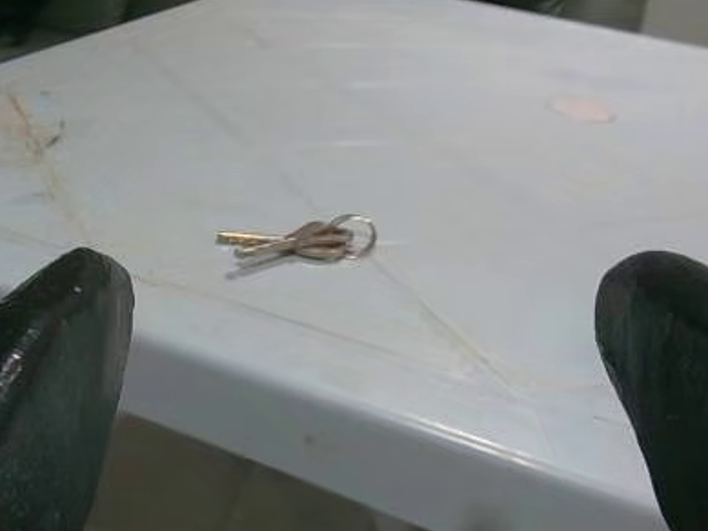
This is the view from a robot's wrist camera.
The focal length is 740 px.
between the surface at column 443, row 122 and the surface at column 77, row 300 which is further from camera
The surface at column 443, row 122, I'd say.

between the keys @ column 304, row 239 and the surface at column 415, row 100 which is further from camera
The surface at column 415, row 100, I'd say.

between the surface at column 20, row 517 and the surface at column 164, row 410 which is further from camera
The surface at column 164, row 410, I'd say.

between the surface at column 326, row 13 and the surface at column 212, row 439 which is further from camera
The surface at column 326, row 13, I'd say.

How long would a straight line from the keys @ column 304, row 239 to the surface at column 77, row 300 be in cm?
24.1 cm

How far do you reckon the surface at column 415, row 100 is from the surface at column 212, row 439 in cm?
32.5 cm or so.

